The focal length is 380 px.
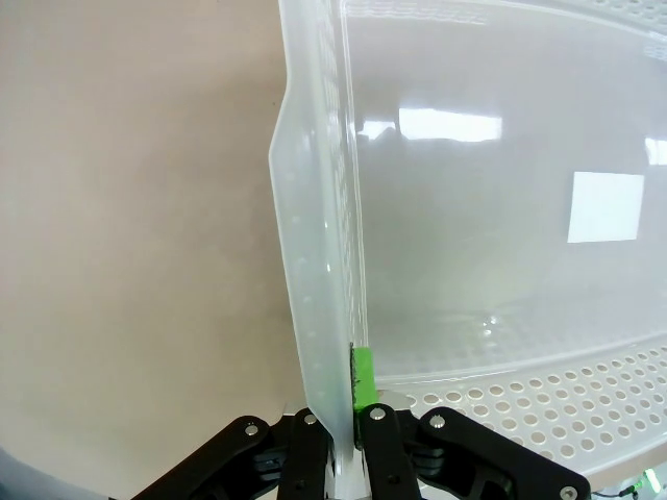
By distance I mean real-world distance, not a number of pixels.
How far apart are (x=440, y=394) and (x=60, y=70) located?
0.258 metres

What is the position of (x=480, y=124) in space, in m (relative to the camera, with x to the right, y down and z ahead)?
(0.062, -0.055, 0.143)

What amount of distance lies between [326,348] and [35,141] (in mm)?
192

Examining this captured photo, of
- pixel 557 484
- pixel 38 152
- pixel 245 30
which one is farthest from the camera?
pixel 38 152

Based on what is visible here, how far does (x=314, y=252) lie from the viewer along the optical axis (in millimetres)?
83

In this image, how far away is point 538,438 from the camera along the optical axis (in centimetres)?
14.8

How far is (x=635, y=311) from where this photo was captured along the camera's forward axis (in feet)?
0.581

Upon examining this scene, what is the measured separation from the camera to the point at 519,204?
155 millimetres

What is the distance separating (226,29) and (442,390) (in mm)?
199

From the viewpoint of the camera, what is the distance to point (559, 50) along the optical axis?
0.129 m

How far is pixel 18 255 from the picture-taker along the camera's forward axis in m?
0.178

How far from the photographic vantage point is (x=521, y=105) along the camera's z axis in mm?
139

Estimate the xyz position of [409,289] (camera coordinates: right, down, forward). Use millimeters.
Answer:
(35, 15, 170)

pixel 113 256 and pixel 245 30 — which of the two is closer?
pixel 245 30

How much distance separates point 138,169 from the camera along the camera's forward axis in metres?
0.158

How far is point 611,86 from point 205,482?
220 millimetres

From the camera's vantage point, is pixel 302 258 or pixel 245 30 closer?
pixel 302 258

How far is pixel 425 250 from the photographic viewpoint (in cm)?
16.3

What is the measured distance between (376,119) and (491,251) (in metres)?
0.079

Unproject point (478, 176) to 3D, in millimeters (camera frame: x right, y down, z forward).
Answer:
(62, -34, 151)

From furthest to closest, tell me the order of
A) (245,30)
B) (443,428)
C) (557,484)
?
(245,30) → (443,428) → (557,484)

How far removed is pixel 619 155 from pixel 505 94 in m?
0.071

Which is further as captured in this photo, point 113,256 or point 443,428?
point 113,256
